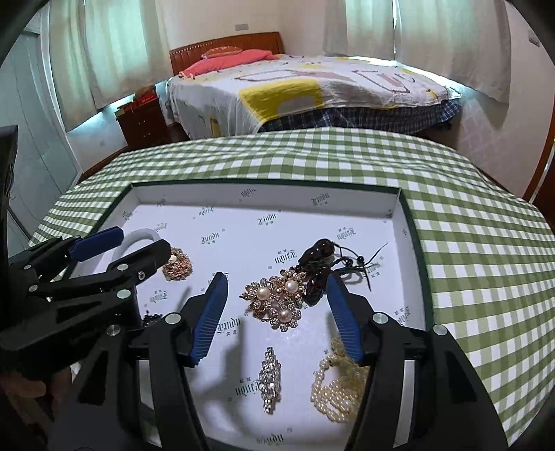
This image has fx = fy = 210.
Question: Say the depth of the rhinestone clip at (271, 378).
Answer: 106 millimetres

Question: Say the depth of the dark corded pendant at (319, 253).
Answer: 161 millimetres

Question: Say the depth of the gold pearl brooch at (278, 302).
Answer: 140 millimetres

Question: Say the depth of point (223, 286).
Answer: 106 millimetres

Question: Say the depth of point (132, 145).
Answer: 1634 millimetres

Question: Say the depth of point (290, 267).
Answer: 171 millimetres

